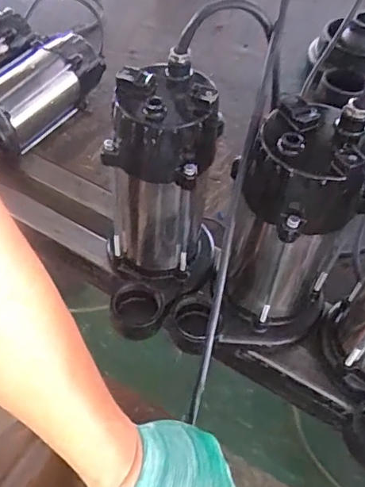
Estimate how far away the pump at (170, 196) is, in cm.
48.6
